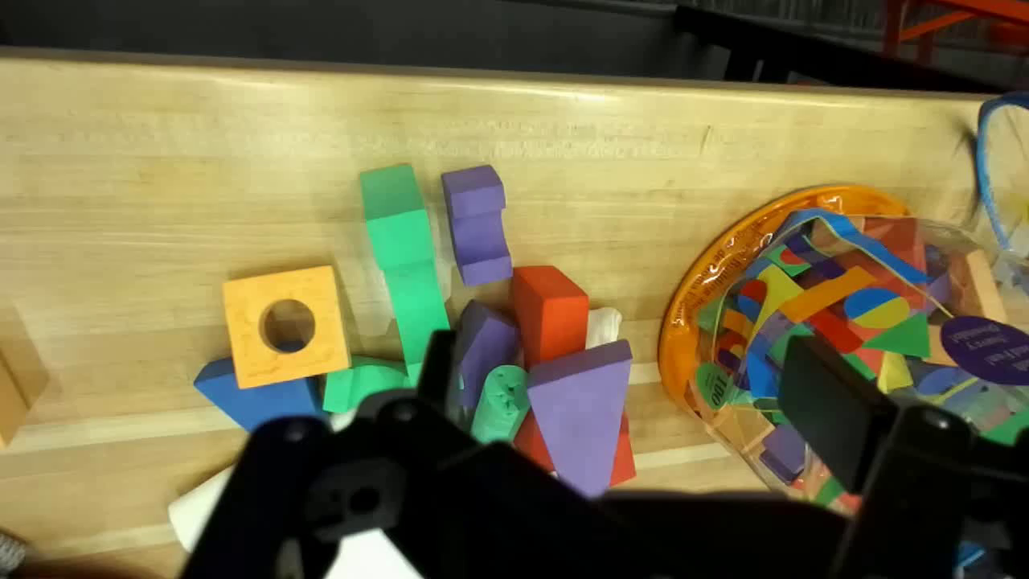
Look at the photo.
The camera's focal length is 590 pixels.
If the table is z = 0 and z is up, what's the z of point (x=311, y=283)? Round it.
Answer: 1 inch.
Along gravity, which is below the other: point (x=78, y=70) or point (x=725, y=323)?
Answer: Point (x=78, y=70).
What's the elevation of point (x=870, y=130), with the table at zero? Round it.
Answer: 0 inches.
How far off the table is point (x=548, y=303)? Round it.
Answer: 3 inches.
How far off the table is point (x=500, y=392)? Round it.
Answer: 4 inches.
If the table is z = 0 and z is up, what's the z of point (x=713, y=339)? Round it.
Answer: 2 inches.
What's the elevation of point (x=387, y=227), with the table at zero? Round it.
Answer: 3 inches.
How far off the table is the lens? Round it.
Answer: 16 inches.
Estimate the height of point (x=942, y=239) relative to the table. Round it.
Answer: 3 inches.
